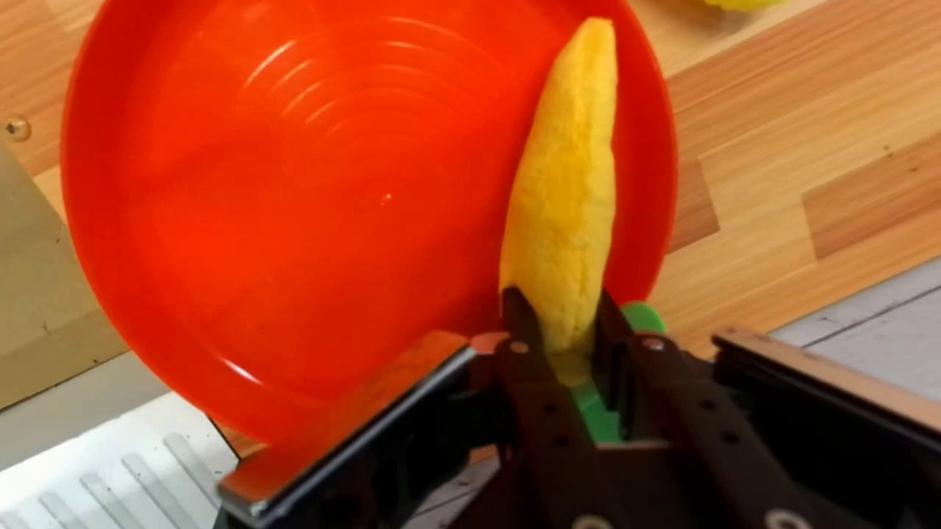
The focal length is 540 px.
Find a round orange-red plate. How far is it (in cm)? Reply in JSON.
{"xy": [309, 221], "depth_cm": 19.0}
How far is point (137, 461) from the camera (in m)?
0.238
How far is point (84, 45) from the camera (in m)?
0.148
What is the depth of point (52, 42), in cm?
16.6
